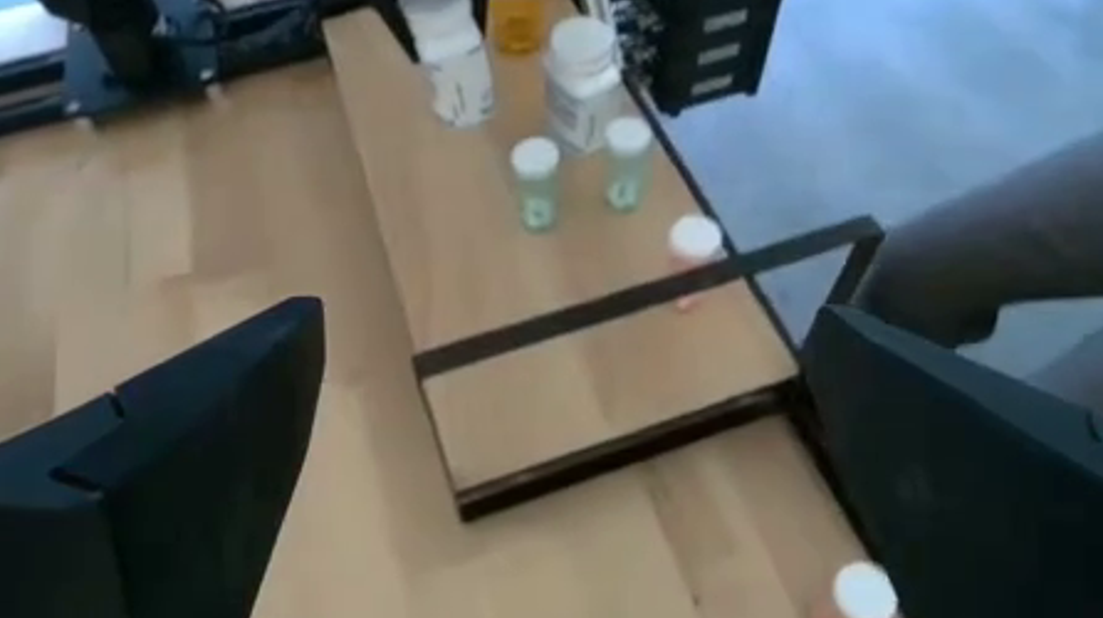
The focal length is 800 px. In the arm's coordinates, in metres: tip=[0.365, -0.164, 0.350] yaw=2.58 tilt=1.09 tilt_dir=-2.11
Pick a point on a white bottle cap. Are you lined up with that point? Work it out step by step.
White bottle cap: pixel (866, 594)
Going straight down, the gripper lands: below the picture
Offset right in the picture ≈ 0.140 m
Offset up in the picture ≈ 0.047 m
Picture right, in the arm's axes = (cos(yaw), sin(yaw)) = (cos(2.58), sin(2.58)) = (-0.846, 0.533)
Picture up, in the arm's axes = (-sin(yaw), cos(yaw)) = (-0.533, -0.846)
Move = offset right * picture right + offset up * picture up = 0.140 * (-0.846, 0.533) + 0.047 * (-0.533, -0.846) = (-0.143, 0.035) m
New position = tip + move = (0.365, -0.164) + (-0.143, 0.035) = (0.222, -0.129) m
Distance to move = sqrt((-0.143)^2 + 0.035^2) = 0.147 m
Lined up (within 0.02 m)? 0.147 >= 0.02, so no
